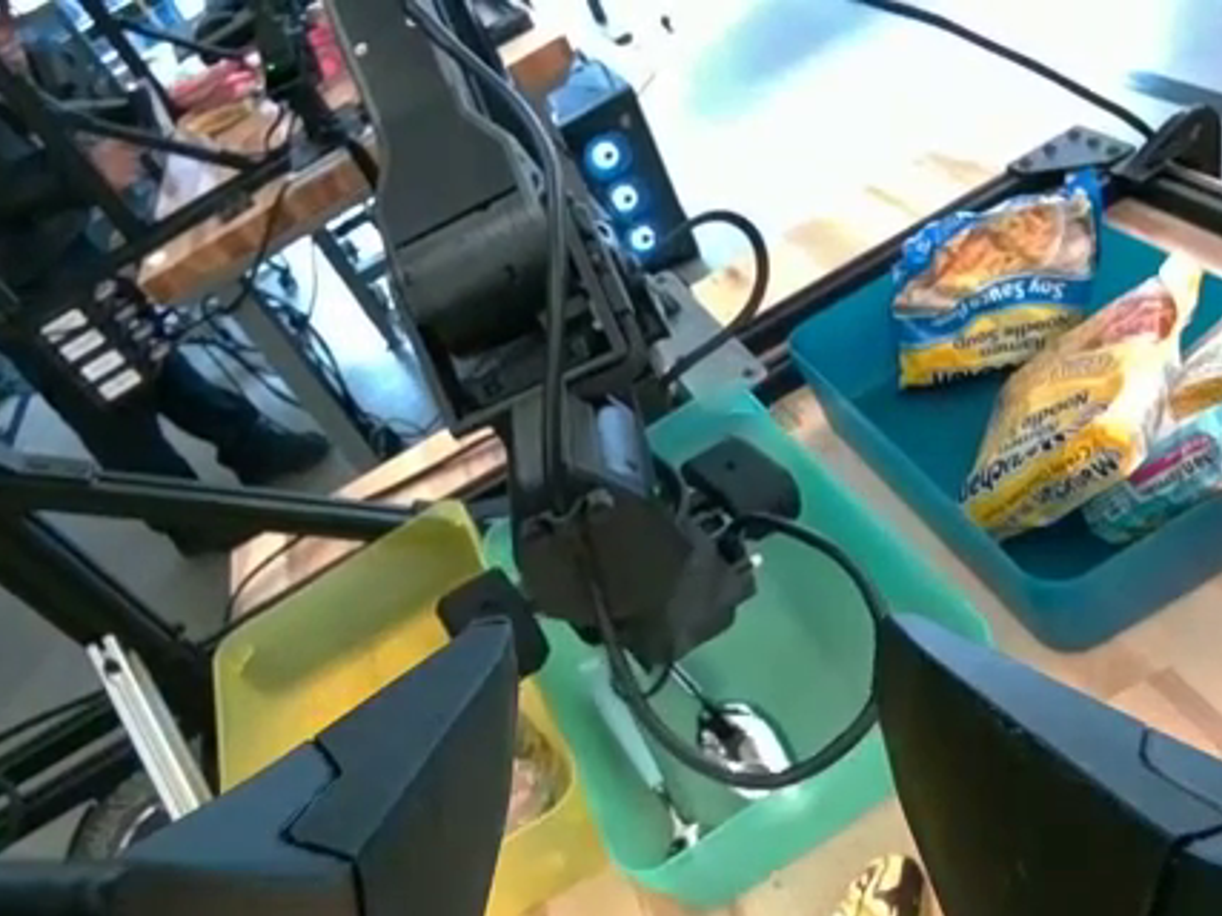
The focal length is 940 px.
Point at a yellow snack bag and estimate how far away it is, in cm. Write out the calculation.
Pixel: (1080, 399)
Endpoints: (964, 509), (1181, 336)
Size in pixels = sqrt((1181 - 964)^2 + (509 - 336)^2) = 278 px
True size: about 12.1 cm
Depth = focal length * true size / size in pixels = 940 * 12.1 / 278 = 40.9 cm
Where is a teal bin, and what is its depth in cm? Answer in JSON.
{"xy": [788, 662], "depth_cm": 49.4}
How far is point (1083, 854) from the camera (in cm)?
6.7
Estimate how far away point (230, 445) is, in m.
2.27
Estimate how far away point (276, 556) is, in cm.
75.3
